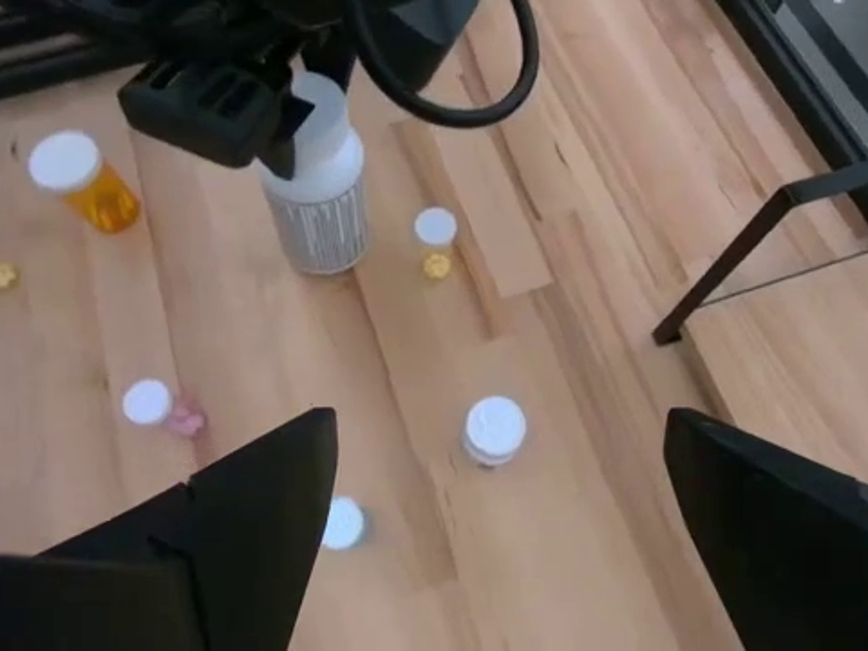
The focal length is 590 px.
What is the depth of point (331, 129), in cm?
31.8
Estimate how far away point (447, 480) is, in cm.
38.3
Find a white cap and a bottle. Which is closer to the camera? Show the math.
White cap: at (66, 161), depth ~ 38.5 cm
Bottle: at (319, 198), depth ~ 34.6 cm
Depths: 34.6 < 38.5
Closer to the camera: bottle
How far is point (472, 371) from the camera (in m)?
0.408
